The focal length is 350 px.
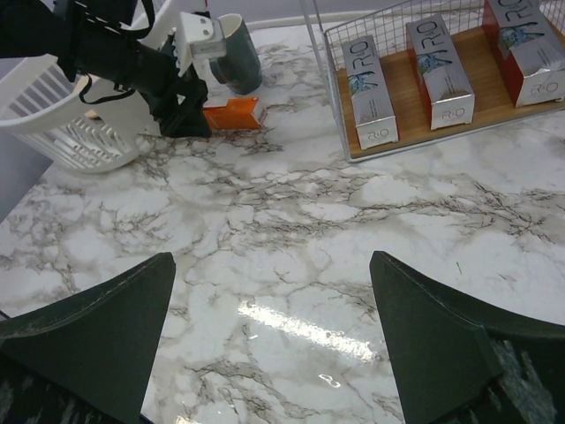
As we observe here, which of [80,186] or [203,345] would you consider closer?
[203,345]

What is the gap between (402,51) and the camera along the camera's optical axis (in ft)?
1.733

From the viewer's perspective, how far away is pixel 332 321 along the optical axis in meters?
0.354

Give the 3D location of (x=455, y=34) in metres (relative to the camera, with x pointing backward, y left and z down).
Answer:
(-0.507, -0.252, -0.266)

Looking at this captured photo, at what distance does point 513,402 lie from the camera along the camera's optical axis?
61 millimetres

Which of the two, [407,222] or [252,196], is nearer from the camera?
[407,222]

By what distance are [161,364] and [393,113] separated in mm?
397

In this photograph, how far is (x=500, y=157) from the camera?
388 mm

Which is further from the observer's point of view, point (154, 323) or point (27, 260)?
point (27, 260)

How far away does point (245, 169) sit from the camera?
0.523 metres

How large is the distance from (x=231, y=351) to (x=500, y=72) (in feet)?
1.540

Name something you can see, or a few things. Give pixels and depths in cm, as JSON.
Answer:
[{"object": "bottom tier", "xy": [494, 102], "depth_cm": 41.6}]

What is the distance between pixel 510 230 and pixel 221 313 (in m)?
0.322

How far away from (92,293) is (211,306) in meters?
0.330

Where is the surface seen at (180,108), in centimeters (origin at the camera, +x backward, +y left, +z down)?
(-45.5, 13.8, -13.9)

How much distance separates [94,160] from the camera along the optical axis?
61.4 cm

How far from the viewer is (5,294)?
0.561 meters

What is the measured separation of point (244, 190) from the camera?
49.9 cm
